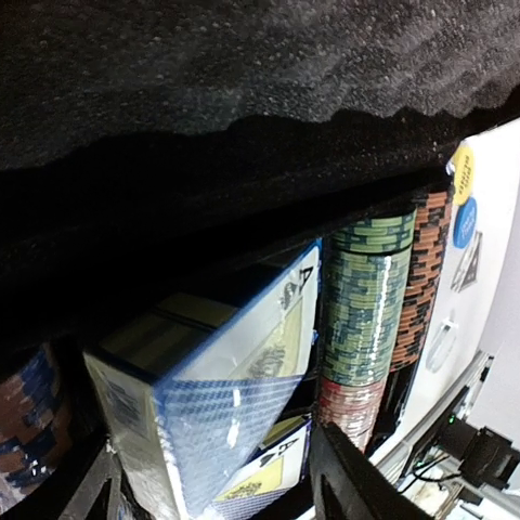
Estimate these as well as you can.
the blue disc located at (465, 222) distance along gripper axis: 0.208 m.
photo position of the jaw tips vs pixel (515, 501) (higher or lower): Higher.
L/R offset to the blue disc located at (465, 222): Right: 0.224 m.
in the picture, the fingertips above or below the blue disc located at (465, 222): Below.
